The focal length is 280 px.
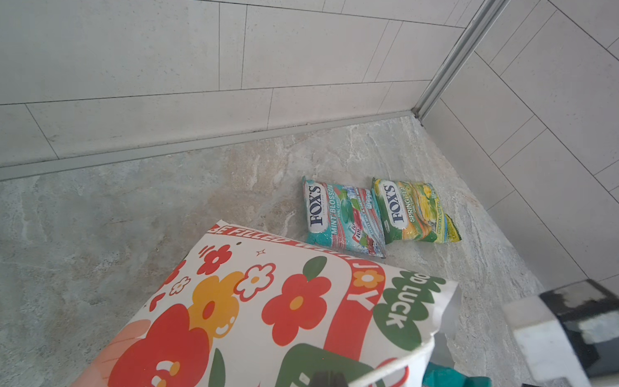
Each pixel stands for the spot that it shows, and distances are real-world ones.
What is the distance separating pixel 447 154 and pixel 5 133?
0.894 metres

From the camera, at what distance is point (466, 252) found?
0.540m

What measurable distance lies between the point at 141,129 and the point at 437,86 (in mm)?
680

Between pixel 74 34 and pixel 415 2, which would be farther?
pixel 415 2

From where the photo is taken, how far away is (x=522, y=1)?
594 mm

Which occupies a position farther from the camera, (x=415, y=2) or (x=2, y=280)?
(x=415, y=2)

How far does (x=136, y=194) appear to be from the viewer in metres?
0.420

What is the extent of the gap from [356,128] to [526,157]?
1.348 ft

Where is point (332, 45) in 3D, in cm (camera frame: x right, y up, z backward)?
(4.2, 23.7, -51.1)

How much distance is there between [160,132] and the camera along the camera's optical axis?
0.484 metres

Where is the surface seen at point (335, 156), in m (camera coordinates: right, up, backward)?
(0.055, 0.067, -0.584)

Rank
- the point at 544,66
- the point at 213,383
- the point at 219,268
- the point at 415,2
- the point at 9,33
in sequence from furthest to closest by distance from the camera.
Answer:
the point at 544,66, the point at 415,2, the point at 9,33, the point at 219,268, the point at 213,383

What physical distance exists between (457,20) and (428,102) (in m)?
0.199

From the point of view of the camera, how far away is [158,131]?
0.481m

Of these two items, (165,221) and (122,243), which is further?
(165,221)

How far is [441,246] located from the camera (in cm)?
53.0

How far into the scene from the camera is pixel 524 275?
1.810 ft

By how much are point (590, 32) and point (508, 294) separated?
479 mm

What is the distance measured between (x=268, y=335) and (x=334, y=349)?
41mm

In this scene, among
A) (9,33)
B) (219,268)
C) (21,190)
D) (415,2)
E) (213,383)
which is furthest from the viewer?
(415,2)

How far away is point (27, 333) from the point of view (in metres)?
0.299

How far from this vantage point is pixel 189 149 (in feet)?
1.613

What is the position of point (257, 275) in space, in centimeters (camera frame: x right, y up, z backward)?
(-3.4, -5.2, -18.4)
